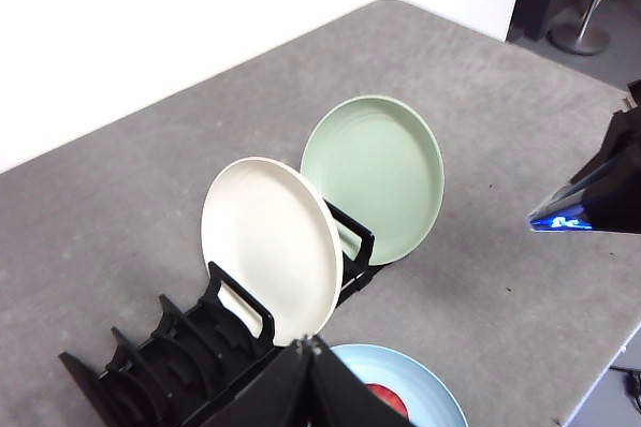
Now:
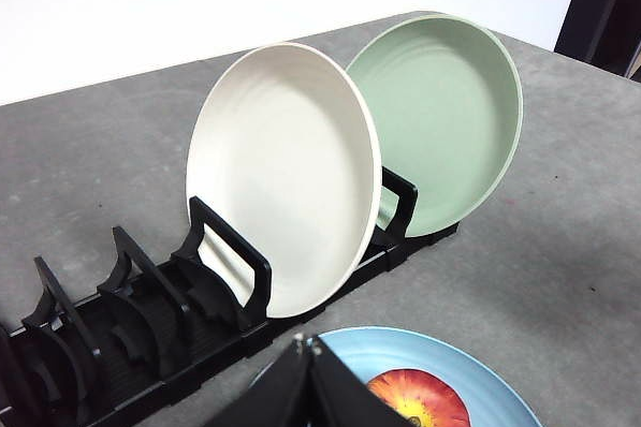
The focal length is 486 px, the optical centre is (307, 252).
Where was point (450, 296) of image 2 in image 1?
[404, 307]
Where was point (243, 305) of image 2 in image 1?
[256, 337]
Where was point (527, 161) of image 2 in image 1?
[468, 172]
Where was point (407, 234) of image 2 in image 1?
[370, 263]
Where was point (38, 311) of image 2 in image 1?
[115, 359]
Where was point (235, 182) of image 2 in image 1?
[239, 243]
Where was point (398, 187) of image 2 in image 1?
[360, 232]
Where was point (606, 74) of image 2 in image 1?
[544, 62]
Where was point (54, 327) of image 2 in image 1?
[127, 368]
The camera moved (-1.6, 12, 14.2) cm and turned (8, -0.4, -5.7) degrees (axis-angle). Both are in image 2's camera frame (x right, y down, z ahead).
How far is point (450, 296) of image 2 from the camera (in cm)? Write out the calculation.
Same point in image 1: (404, 307)
Lens distortion: small
With the camera's turn undone = (404, 307) rotated by (-8, 0.4, 5.7) degrees = (401, 387)
Shift in y = 387 - 296 = 91 px
Pixels from centre = 387 - 252 = 135 px
Depth = (focal length × move down - pixels from centre × move ahead) / shift = (486 × 12 - 135 × 14.2) / 91 = (5832 - 1917) / 91 = 3915 / 91 = 43.0 cm
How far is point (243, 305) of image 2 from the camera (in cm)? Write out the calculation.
Same point in image 1: (256, 337)
Lens distortion: small
With the camera's turn undone = (256, 337) rotated by (-8, 0.4, 5.7) degrees = (246, 403)
Shift in y = 403 - 305 = 98 px
Pixels from centre = 403 - 252 = 151 px
Depth = (focal length × move down - pixels from centre × move ahead) / shift = (486 × 12 - 151 × 14.2) / 98 = (5832 - 2144.2) / 98 = 3687.8 / 98 = 37.6 cm
